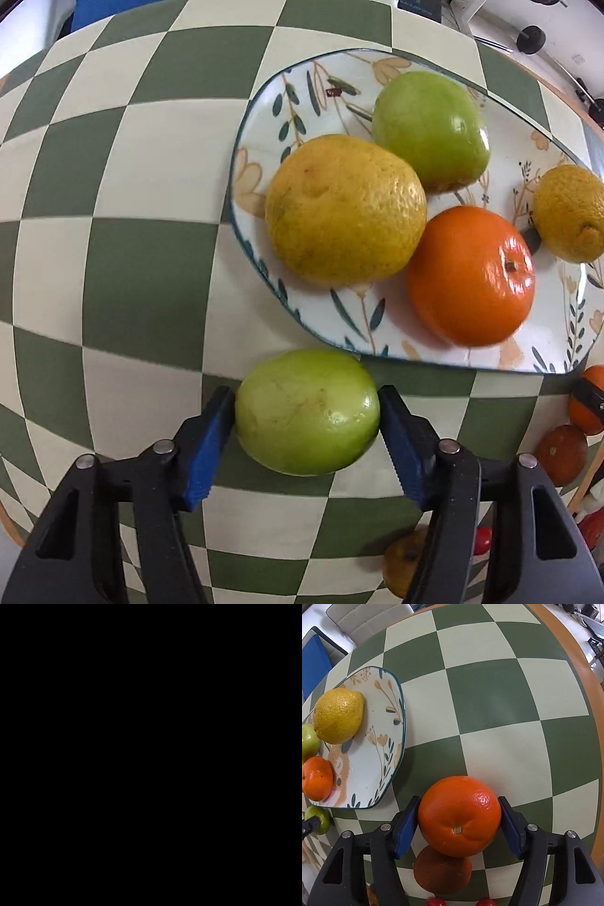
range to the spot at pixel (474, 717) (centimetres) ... 12.8
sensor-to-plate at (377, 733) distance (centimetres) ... 13.7
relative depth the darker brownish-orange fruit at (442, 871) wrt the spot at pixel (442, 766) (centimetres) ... -4.7
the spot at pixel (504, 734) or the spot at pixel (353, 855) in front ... spot at pixel (353, 855)
